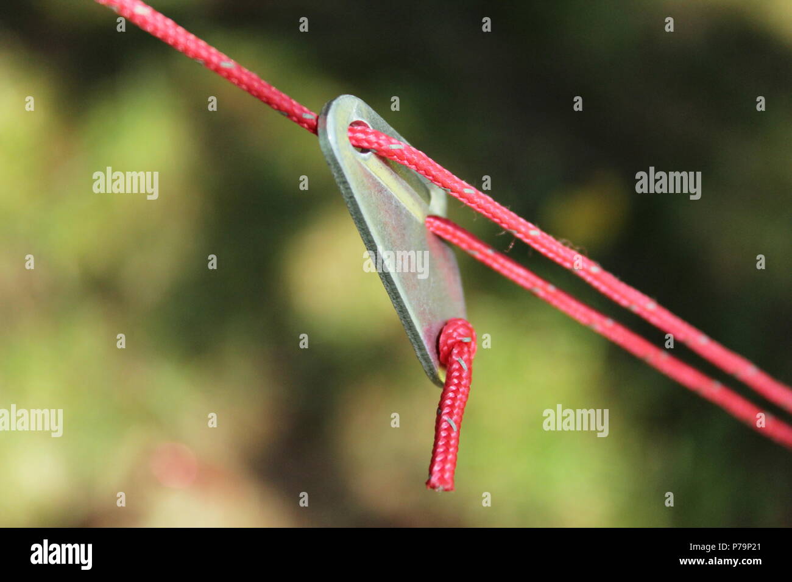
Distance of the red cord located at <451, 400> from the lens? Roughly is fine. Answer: Estimated at 13 cm.
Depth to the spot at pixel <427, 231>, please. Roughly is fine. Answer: The camera is 14 cm from the spot at pixel <427, 231>.
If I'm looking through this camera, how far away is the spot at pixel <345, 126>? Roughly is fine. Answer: I'd say 12 cm.
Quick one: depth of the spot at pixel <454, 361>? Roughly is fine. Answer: Looks like 13 cm.
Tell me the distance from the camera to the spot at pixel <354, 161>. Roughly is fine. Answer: Estimated at 12 cm.
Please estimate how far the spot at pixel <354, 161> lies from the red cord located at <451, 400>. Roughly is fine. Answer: My estimate is 3 cm.
